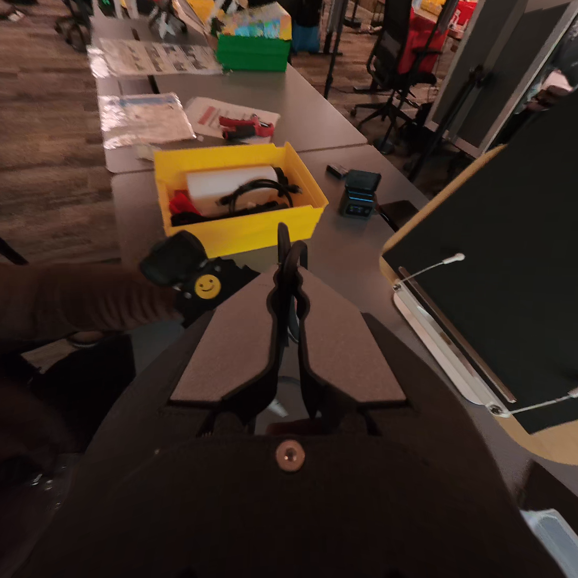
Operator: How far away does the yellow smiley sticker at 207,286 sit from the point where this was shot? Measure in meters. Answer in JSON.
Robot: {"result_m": 0.246}
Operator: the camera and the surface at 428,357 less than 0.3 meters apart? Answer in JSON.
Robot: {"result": false}
